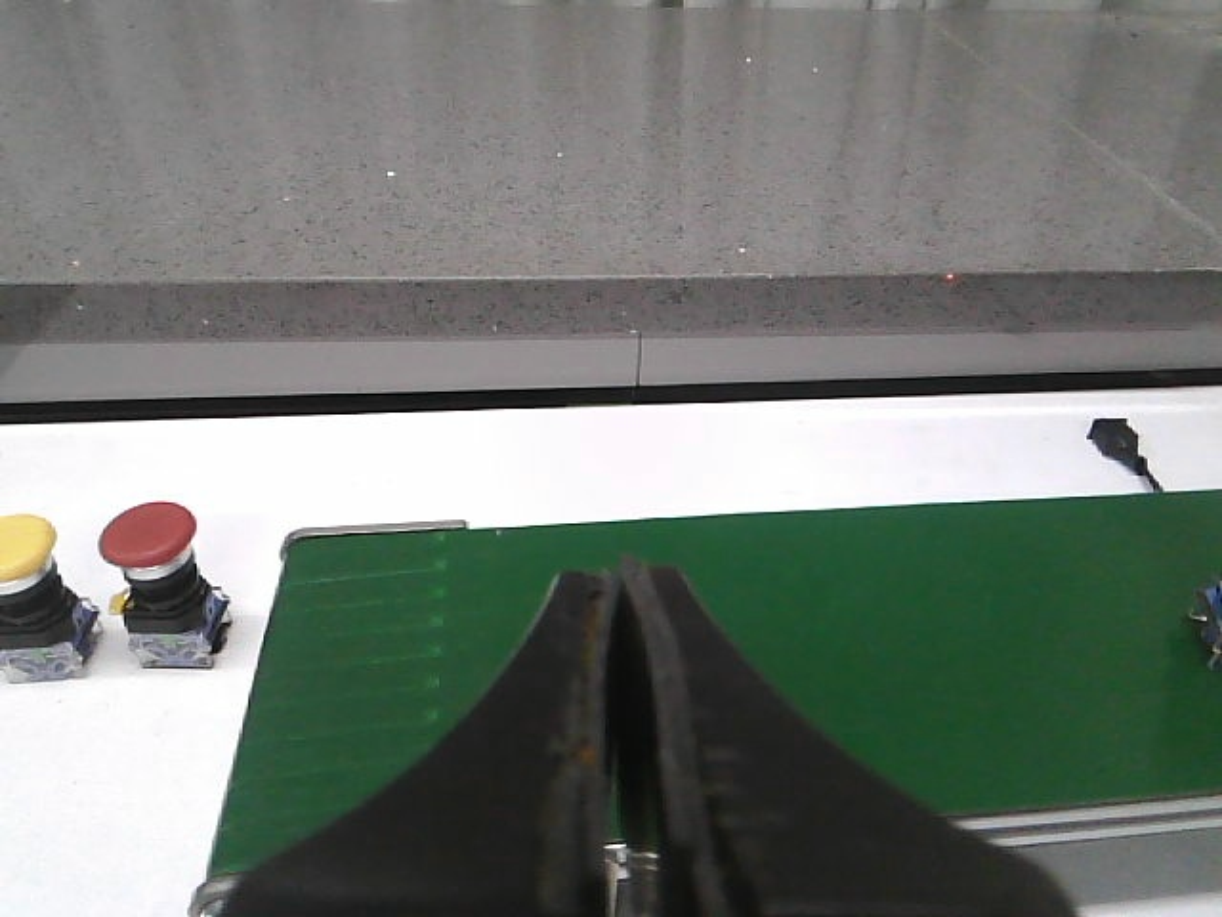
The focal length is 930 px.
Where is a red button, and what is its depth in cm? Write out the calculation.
Position in the image: (155, 554)
Opposite edges: (102, 534), (193, 534)
Span in pixels = 193 - 102 = 91 px
Actual span ~ 3.7 cm
Depth = focal length * actual span / span in pixels = 930 * 3.7 / 91 = 37.8 cm
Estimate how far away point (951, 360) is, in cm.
61.2
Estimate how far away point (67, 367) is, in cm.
56.4
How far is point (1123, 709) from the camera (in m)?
0.35
